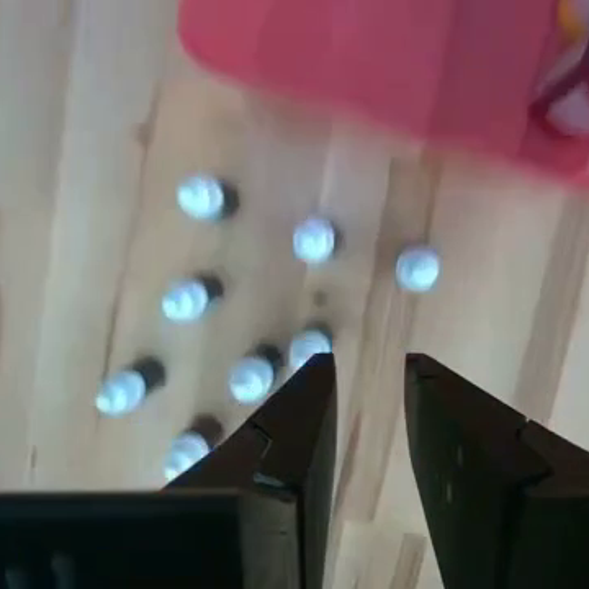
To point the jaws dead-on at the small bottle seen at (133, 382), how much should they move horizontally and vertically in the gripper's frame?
left: 10.2 centimetres / down: 7.0 centimetres
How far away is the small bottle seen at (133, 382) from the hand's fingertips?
~17.2 centimetres
